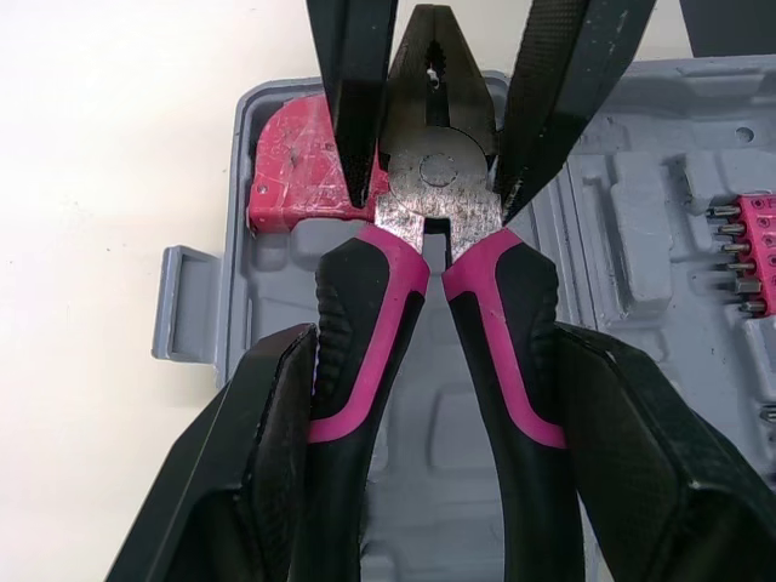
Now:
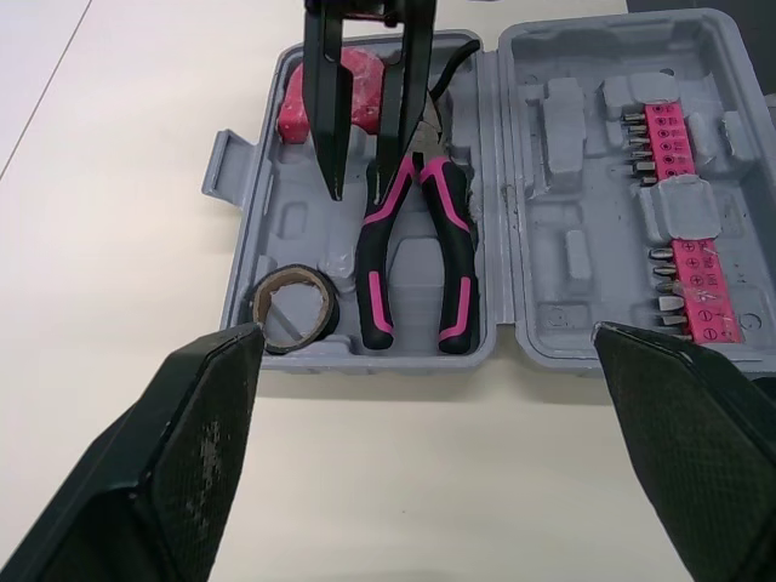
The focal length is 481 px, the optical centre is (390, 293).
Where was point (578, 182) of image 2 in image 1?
[664, 307]
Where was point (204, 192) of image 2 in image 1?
[157, 356]
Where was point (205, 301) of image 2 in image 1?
hidden
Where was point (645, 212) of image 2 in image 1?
[756, 358]
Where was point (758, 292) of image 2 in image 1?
out of view
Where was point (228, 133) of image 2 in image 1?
[181, 251]
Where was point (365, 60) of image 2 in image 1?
hidden
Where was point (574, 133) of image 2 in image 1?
[657, 239]
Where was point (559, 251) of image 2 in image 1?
hidden
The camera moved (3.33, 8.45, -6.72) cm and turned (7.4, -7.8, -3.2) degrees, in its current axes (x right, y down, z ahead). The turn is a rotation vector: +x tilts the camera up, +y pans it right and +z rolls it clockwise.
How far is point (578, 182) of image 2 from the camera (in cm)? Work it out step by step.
In image 1: (664, 307)
Lens distortion: small
Without the rotation = (664, 307) rotated by (-7.4, 7.8, 3.2) degrees = (761, 393)
Parallax in y = 393 - 182 = 211 px
Pixels from centre = 393 - 293 = 100 px
Depth = (focal length · move down - pixels from centre · move ahead) / parallax = (481 · 8.45 - 100 · (-6.72)) / 211 = (4064.45 - (-672)) / 211 = 4736.45 / 211 = 22.4 cm
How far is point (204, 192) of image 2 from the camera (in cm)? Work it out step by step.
In image 1: (157, 356)
Lens distortion: small
Without the rotation = (157, 356) rotated by (-7.4, 7.8, 3.2) degrees = (224, 404)
Parallax in y = 404 - 192 = 212 px
Pixels from centre = 404 - 293 = 111 px
Depth = (focal length · move down - pixels from centre · move ahead) / parallax = (481 · 8.45 - 111 · (-6.72)) / 212 = (4064.45 - (-745.92)) / 212 = 4810.37 / 212 = 22.7 cm
